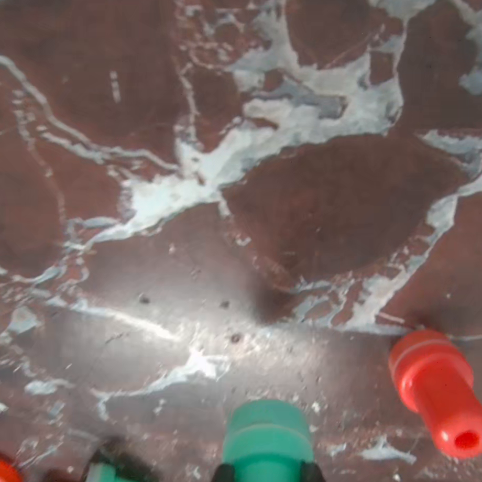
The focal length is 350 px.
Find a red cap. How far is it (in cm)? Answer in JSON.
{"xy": [431, 371], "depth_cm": 12.2}
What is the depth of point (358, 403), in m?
0.15
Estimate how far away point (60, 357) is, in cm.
14.9
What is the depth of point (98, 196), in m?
0.12
